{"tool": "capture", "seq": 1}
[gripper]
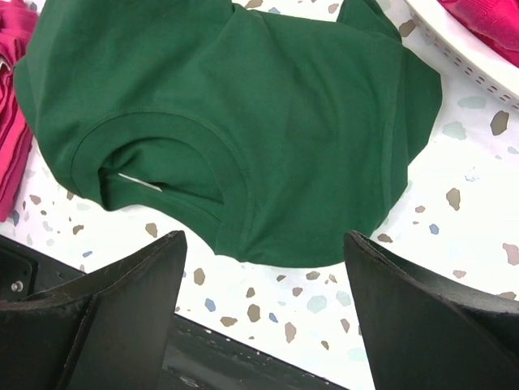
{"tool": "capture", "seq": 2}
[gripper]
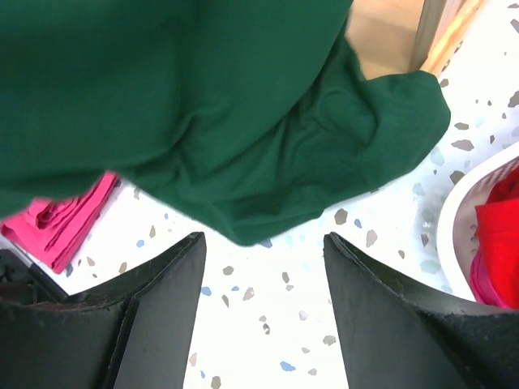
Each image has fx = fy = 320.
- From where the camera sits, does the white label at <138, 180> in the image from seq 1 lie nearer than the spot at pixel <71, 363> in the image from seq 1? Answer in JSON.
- {"answer": false}
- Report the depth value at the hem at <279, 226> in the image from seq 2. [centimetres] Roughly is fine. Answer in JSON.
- {"answer_cm": 37}
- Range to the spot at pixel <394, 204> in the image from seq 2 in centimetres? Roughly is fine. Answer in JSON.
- {"answer_cm": 35}
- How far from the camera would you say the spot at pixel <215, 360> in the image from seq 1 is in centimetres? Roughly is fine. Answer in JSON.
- {"answer_cm": 34}
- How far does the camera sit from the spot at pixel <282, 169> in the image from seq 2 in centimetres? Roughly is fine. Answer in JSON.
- {"answer_cm": 33}
